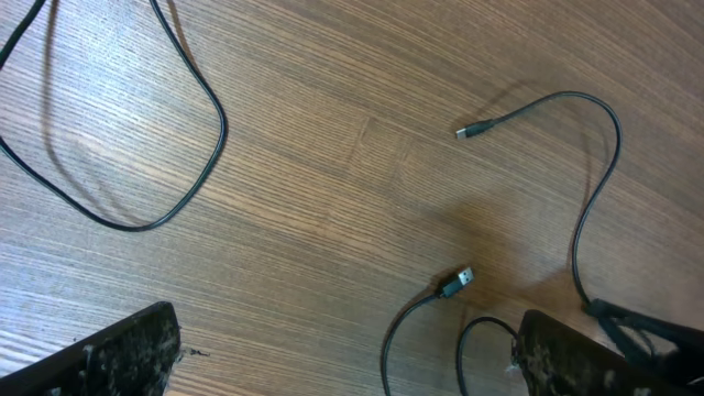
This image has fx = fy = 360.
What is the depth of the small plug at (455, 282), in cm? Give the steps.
Physical span ≈ 3.4 cm
Endpoints: (436, 295), (472, 272)
Span in pixels = √((472 − 436)² + (295 − 272)²) = 43 px
Depth = focal length × physical span / span in pixels = 360 × 3.4 / 43 = 28.5 cm
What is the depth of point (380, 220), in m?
0.268
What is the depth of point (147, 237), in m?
0.235
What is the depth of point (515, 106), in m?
0.282
